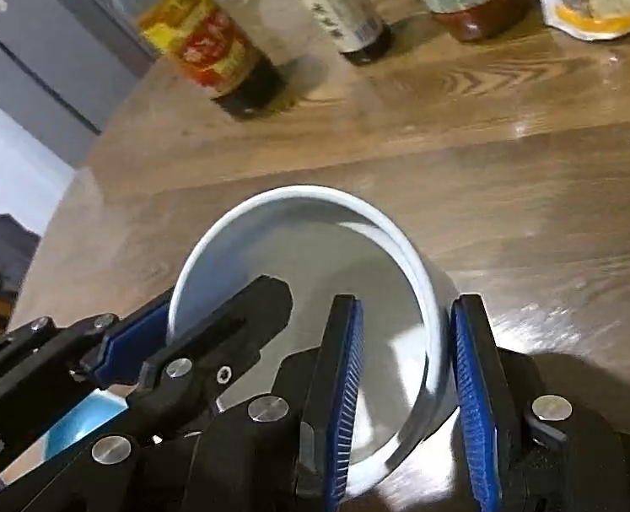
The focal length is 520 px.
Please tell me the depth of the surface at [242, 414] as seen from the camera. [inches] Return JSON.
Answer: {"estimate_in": 3.3}
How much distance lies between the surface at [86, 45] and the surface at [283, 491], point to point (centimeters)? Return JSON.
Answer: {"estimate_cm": 140.0}
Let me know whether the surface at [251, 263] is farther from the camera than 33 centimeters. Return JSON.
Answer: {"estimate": false}
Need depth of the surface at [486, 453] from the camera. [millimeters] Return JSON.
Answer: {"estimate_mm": 74}
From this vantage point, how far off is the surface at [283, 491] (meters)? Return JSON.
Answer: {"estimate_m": 0.074}
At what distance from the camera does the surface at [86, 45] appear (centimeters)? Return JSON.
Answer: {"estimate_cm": 120.0}
